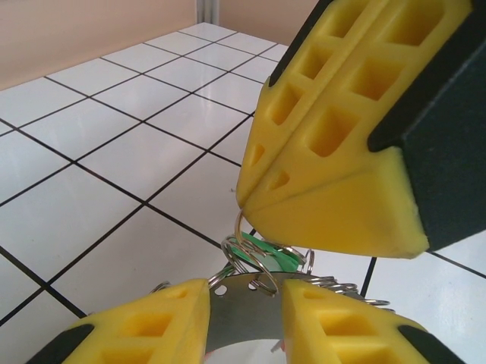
Prompt: Compute the depth difference, pixel column 279, row 17 minus pixel column 289, row 346.
Response: Depth difference is 22.8 in.

Prompt: In this picture, how far from the camera is pixel column 225, row 303?
Response: About 4.7 in.

Prompt: What distance is pixel column 196, row 121 from the camera at?
Response: It's roughly 15.3 in from the lens.

Prompt: farther from camera: the white tiled counter seen at column 114, row 190 than pixel column 190, row 345? (yes/no)
Response: Yes

Prompt: How far from the white tiled counter seen at column 114, row 190 is pixel column 214, row 196?
Response: Best guess: 3.8 in.

Prompt: Distance from pixel column 190, row 345 to pixel column 225, row 303?
Response: Straight line: 2.0 in.

Prompt: Tell me how far into the scene pixel column 197, row 191 sits, measured from the camera.
Response: That's 11.7 in.

Prompt: depth from camera for pixel column 214, row 196
Response: Somewhere near 11.6 in.

